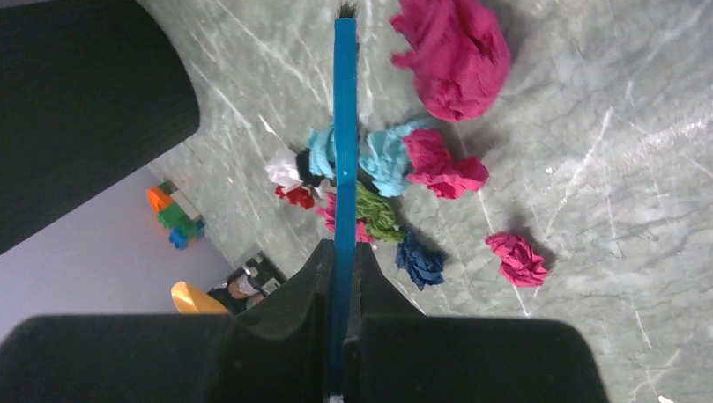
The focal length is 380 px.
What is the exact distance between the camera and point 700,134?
157 mm

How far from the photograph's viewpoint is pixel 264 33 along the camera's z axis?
1.009 ft

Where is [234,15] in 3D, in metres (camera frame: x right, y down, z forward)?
(-0.102, -0.157, 0.319)

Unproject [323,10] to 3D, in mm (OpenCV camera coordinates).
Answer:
(-22, -128, 254)

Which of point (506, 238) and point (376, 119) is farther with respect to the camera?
point (376, 119)

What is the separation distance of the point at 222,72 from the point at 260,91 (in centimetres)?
6.0

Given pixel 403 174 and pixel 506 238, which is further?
pixel 403 174

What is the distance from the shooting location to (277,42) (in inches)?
11.98

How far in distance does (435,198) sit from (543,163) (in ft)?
0.290

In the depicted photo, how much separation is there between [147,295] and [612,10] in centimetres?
84.9

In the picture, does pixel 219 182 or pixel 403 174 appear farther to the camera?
pixel 219 182

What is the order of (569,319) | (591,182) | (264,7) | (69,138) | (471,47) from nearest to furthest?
1. (471,47)
2. (591,182)
3. (569,319)
4. (264,7)
5. (69,138)

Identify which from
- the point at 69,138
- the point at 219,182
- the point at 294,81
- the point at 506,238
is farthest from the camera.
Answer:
the point at 219,182

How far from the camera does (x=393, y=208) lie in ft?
1.068

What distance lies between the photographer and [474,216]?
0.269 meters

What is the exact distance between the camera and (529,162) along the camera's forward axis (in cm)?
21.7

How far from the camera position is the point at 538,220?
235 millimetres

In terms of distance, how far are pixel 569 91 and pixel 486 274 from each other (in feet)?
0.520

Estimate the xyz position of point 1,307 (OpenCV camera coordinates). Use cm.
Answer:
(-61.4, 18.4, 66.6)

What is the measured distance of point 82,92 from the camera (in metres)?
0.362

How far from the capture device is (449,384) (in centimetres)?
3.0

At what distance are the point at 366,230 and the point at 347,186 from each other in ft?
0.703

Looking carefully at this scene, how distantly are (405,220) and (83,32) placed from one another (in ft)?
1.192
